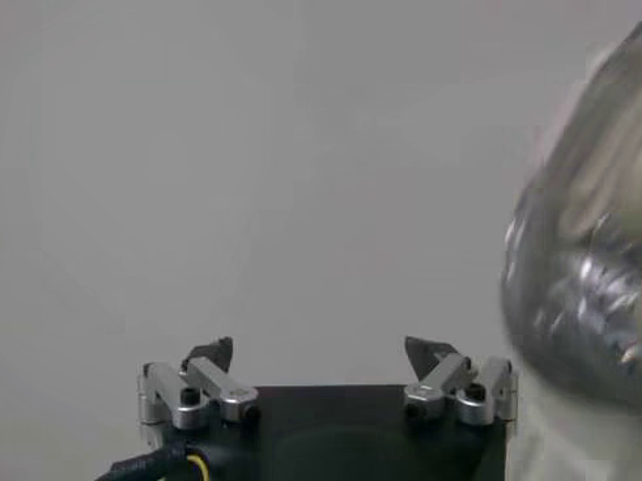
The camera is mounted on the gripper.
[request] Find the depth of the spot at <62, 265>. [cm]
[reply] The depth is 47.9 cm.
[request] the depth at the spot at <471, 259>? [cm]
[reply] 45.1 cm.
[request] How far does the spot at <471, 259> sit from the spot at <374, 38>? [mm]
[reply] They're about 250 mm apart.
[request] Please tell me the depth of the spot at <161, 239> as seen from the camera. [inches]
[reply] Roughly 18.6 in from the viewpoint.
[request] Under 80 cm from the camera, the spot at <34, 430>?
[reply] yes
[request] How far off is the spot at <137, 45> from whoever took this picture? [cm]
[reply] Maybe 46.6 cm.
